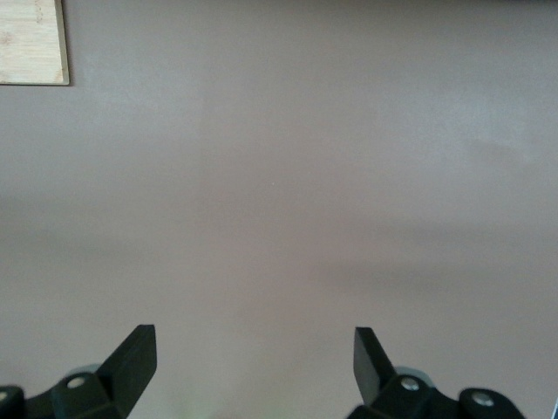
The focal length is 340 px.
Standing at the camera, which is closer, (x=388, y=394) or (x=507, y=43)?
(x=388, y=394)

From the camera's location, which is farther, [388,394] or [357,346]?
[357,346]

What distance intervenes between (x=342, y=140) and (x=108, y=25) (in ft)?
1.389

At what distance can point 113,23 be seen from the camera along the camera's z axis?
1.759 feet

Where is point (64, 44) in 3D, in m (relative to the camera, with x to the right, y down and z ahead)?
(-0.349, -0.268, 0.538)

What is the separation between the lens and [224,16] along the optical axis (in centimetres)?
53.6

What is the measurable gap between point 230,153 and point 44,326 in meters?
0.495

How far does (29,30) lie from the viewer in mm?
529

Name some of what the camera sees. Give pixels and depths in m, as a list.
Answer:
- cutting board [33,41]: 0.533 m

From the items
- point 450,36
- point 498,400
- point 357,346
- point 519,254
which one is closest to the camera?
point 498,400

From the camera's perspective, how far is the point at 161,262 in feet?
2.037

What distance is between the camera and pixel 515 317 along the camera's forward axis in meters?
0.650

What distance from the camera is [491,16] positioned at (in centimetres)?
53.9

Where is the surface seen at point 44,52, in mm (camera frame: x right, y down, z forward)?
(-379, -253, 536)

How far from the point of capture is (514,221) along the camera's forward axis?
24.01 inches

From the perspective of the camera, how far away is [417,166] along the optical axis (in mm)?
588

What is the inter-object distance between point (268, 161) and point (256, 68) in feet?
0.499

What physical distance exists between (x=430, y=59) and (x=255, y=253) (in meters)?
0.444
